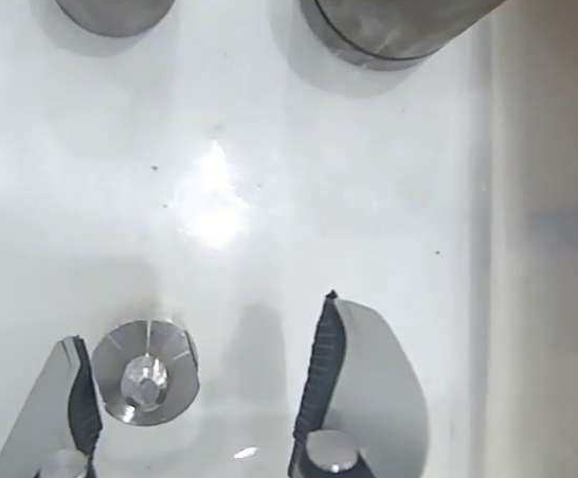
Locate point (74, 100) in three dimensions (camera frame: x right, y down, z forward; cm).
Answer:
(-6.2, -4.0, 14.7)

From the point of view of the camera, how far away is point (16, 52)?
0.14m

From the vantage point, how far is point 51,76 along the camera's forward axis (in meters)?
0.15

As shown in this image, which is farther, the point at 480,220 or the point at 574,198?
the point at 480,220

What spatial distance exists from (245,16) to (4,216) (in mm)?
91

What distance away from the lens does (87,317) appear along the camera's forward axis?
145mm

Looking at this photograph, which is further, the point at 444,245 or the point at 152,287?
the point at 444,245

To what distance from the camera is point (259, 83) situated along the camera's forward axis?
0.525ft

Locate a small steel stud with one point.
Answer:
(145, 374)

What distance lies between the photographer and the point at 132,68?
0.15 m

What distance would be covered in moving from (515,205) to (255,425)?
10.8cm

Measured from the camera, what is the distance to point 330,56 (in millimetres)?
165

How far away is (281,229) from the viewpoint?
16.0 cm

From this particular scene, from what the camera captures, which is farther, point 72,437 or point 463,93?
point 463,93

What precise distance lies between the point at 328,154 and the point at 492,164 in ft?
0.18

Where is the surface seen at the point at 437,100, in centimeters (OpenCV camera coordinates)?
(4.5, -4.2, 17.3)

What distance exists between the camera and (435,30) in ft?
0.46

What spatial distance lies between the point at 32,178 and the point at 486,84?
0.14 m
